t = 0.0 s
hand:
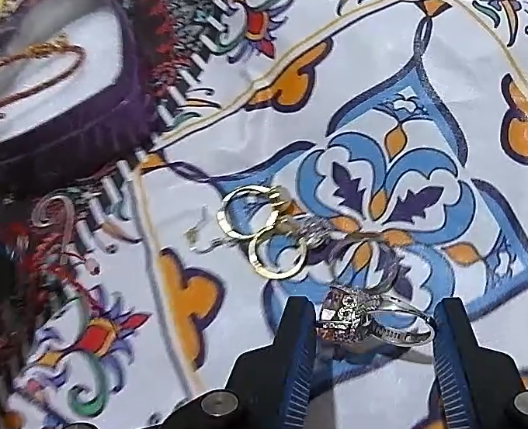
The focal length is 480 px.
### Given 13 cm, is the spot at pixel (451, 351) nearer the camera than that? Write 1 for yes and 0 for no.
1

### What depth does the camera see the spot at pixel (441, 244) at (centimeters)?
14.4 cm

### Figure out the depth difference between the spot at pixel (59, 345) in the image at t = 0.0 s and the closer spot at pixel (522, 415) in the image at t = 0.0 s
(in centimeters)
8.9 cm

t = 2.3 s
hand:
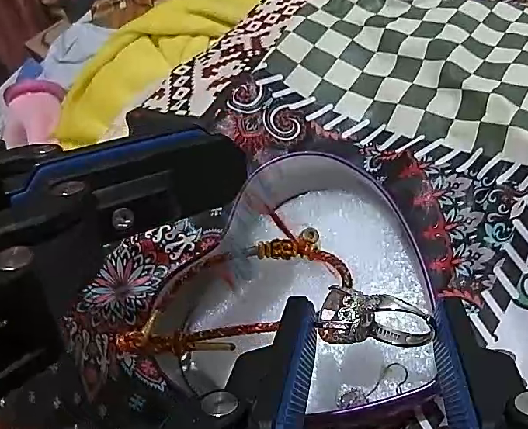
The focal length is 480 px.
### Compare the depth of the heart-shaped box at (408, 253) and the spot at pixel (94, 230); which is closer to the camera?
The spot at pixel (94, 230)

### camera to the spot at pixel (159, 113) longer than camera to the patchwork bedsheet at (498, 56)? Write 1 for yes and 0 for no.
1

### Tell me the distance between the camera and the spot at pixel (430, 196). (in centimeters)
18.7 cm

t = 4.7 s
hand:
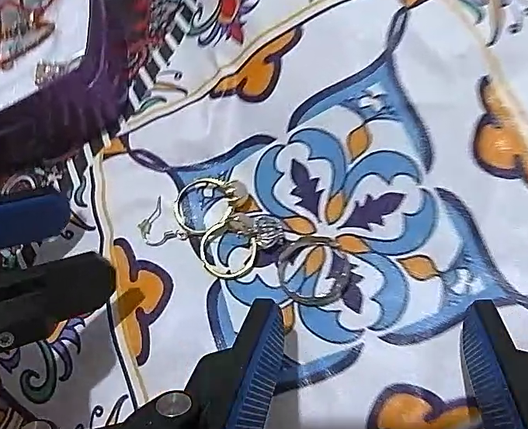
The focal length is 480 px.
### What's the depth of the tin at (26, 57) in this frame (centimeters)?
18.6 cm

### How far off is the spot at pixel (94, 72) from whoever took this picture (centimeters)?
16.8 cm

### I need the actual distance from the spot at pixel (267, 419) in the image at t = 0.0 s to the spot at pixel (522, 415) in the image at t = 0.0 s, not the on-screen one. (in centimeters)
4.4 cm

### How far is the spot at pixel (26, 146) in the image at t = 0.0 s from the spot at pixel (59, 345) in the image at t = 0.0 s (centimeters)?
7.7 cm

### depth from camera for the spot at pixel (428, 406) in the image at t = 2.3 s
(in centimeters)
15.0 cm

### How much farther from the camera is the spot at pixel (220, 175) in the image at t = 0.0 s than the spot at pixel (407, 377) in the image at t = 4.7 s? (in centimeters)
5.4 cm

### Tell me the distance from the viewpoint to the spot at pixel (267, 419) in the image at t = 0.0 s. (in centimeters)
7.9 cm

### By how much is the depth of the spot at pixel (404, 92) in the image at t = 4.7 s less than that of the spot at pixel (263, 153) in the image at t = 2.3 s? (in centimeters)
7.8 cm

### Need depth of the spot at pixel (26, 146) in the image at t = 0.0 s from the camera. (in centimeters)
17.4 cm

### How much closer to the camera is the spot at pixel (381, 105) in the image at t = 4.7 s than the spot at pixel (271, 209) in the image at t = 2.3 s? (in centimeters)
3.1 cm

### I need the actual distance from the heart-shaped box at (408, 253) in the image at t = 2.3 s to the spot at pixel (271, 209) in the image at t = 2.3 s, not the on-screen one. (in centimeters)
5.3 cm

